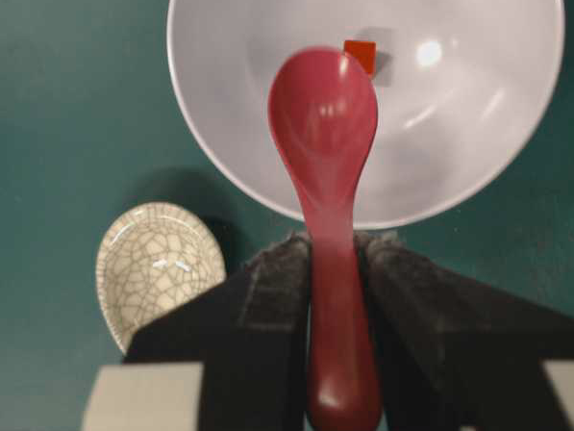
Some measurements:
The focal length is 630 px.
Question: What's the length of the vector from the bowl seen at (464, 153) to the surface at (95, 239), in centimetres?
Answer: 18.8 centimetres

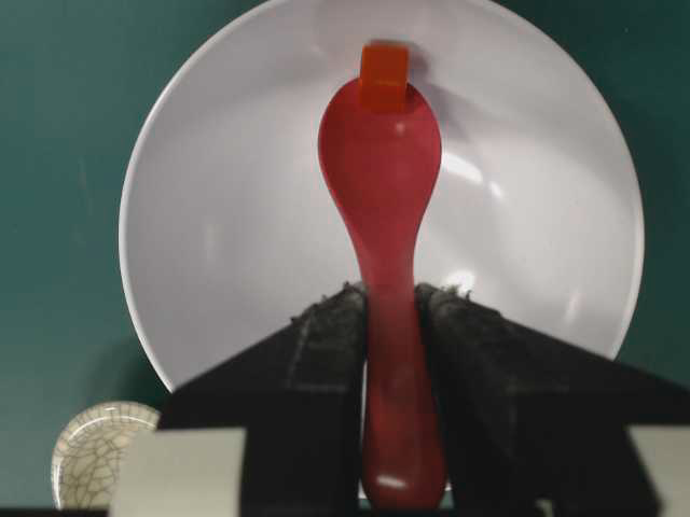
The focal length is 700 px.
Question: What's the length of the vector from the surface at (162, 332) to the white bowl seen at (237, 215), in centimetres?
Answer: 5.3 centimetres

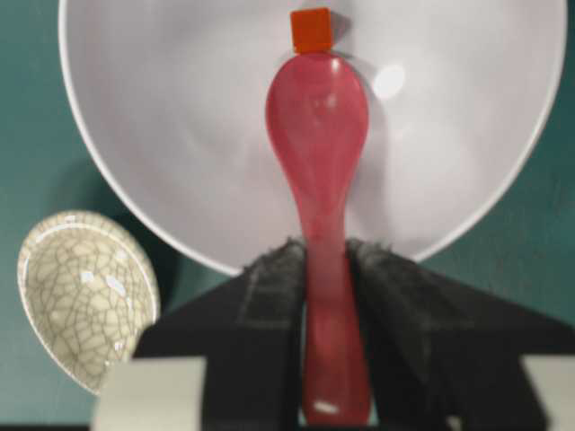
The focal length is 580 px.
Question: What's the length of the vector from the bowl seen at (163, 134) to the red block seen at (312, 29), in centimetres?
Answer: 6.8 centimetres

